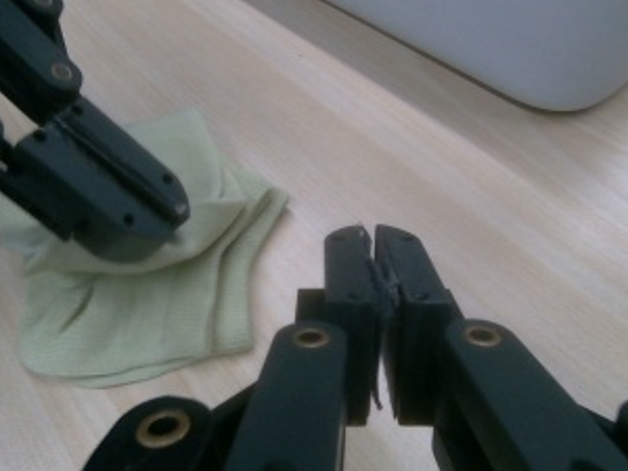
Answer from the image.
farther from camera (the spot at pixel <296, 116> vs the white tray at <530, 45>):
spot at pixel <296, 116>
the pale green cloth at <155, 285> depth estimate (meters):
0.169
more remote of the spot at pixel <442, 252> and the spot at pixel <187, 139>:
spot at pixel <187, 139>
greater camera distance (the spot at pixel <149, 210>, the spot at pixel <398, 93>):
spot at pixel <398, 93>
